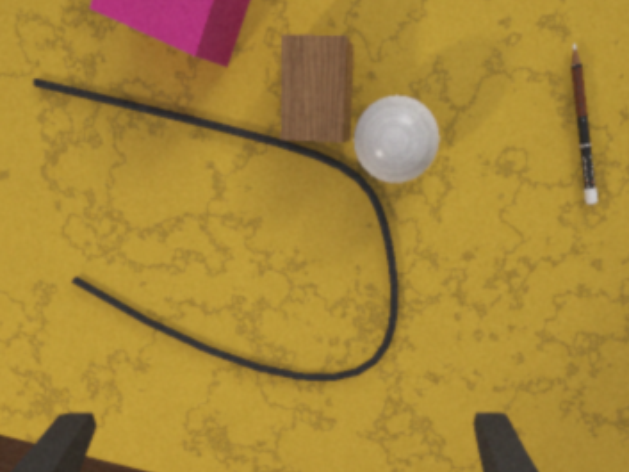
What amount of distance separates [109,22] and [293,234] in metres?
0.203

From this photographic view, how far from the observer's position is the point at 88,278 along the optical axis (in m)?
0.452

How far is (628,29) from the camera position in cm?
34.2

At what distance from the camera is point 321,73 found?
13.52 inches

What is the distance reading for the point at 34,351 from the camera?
47.5cm

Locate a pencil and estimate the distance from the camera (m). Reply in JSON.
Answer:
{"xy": [583, 129], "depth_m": 0.351}

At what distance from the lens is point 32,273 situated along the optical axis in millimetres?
460

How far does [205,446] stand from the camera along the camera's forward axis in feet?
1.520

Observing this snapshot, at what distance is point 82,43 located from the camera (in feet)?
1.356

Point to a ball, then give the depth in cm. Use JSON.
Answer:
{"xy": [396, 139], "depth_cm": 32.8}

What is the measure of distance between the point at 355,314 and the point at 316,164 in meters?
0.120

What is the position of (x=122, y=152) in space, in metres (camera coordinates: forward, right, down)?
(0.424, -0.148, -0.064)

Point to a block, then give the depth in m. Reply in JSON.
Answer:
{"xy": [316, 88], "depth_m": 0.346}

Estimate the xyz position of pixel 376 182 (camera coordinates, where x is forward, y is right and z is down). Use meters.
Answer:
(0.392, 0.047, -0.039)

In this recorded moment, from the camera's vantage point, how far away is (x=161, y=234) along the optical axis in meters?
0.432

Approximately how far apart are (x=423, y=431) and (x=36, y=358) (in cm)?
34.1
